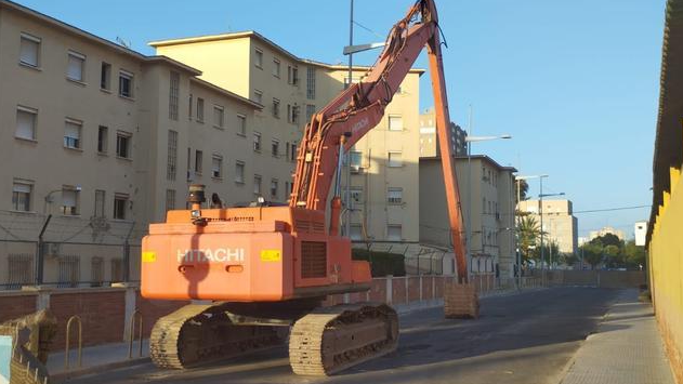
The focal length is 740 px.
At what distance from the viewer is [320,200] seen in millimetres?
14112

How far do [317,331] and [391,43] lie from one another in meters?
8.62

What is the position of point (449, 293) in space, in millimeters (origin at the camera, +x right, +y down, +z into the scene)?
(3647, 3431, 25189)

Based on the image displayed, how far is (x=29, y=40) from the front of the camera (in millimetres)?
25993

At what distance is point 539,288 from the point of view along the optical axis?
2779 inches

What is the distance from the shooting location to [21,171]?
25369 millimetres

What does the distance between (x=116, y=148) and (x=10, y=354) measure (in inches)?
1098

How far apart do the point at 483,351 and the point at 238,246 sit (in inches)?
261

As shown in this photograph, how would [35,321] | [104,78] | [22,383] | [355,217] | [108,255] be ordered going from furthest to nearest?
[355,217] > [104,78] > [108,255] > [35,321] > [22,383]

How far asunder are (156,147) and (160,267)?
19.6m

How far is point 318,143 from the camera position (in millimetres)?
14217

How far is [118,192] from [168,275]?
19.0 m

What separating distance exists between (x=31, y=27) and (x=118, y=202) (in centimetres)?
805

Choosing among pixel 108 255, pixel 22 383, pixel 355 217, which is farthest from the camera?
pixel 355 217

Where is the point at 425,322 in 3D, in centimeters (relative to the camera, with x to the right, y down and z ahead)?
(274, 425, 2425)

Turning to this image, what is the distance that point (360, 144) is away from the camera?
57.6 metres

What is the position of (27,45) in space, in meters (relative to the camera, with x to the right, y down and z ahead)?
(-11.24, -5.23, 25.96)

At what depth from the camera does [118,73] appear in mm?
30404

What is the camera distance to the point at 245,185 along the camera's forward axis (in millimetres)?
39529

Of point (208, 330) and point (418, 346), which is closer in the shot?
point (208, 330)

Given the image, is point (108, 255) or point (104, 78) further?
point (104, 78)

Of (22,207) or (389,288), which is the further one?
(389,288)

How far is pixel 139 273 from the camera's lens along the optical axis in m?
23.6
